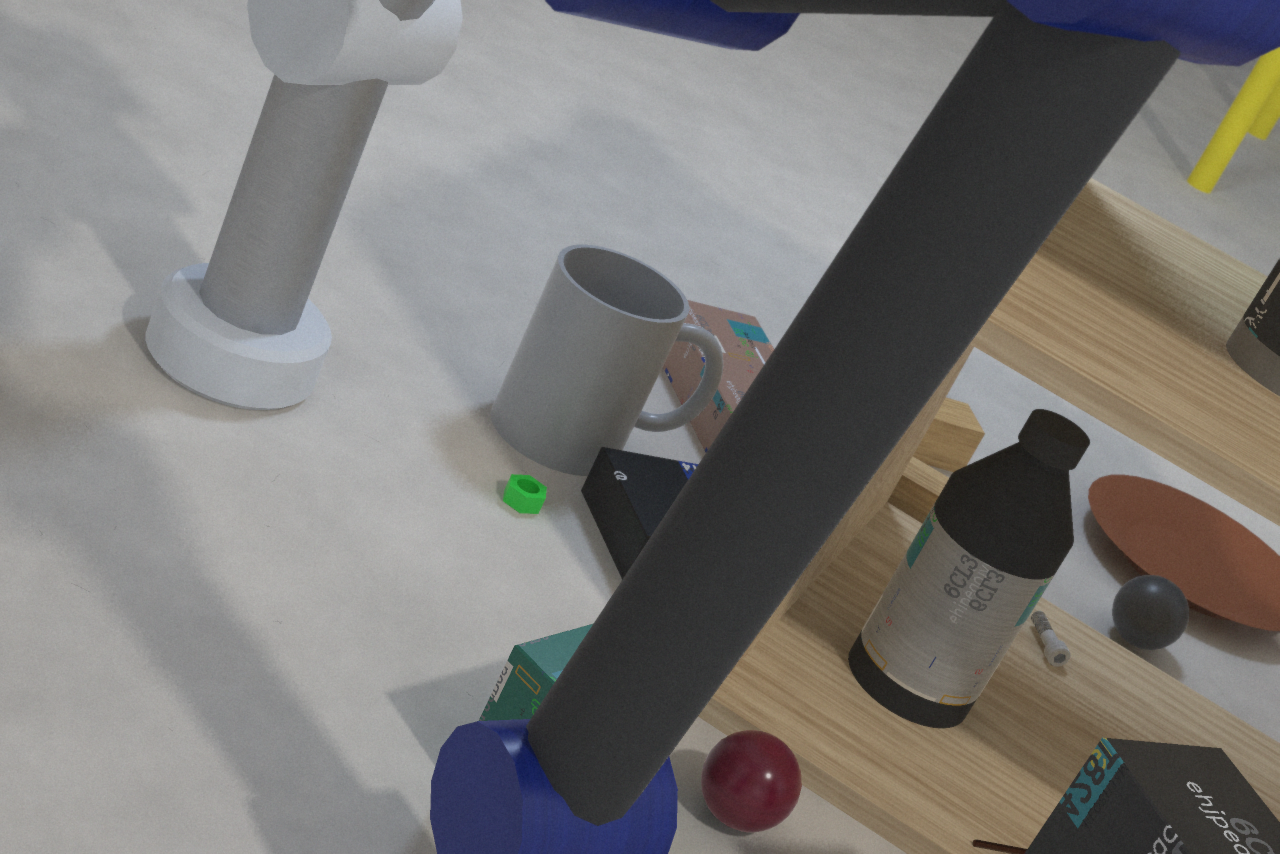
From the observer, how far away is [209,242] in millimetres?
1095

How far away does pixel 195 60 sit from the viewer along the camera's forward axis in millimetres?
1298

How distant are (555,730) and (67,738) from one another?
215 mm

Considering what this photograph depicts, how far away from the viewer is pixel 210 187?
1.152m

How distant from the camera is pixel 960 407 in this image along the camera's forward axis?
124.4cm

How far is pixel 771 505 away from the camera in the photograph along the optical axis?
55.3 centimetres

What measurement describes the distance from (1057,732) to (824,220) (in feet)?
2.046

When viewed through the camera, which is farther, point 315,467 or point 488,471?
point 488,471

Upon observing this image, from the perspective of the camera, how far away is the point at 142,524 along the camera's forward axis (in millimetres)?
855

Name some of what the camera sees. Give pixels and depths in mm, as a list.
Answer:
- nut (524, 494): 984 mm
- mug (597, 360): 1006 mm

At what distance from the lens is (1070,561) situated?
119.7 centimetres

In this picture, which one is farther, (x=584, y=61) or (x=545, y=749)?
(x=584, y=61)

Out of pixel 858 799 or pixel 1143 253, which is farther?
pixel 1143 253

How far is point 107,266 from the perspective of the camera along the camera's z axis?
102.8 cm

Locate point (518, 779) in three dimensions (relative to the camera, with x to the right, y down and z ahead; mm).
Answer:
(-38, 110, 618)

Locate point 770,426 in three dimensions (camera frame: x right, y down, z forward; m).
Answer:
(0.036, 0.000, 0.545)

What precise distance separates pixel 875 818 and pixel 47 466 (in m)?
0.396

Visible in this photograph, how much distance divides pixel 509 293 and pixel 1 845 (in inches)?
23.01
